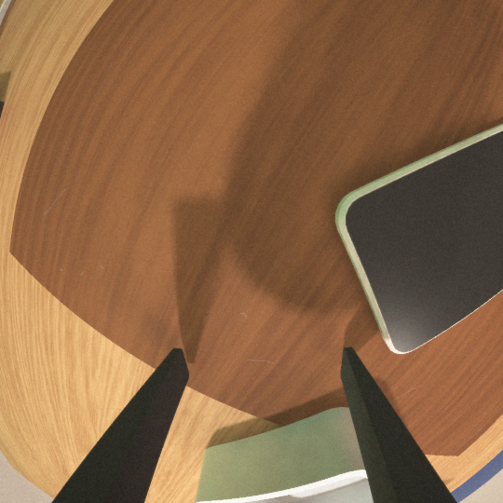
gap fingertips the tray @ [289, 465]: 5.4 cm
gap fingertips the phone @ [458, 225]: 9.7 cm
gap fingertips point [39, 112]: 16.4 cm
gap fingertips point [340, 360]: 3.5 cm
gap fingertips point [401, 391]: 7.8 cm
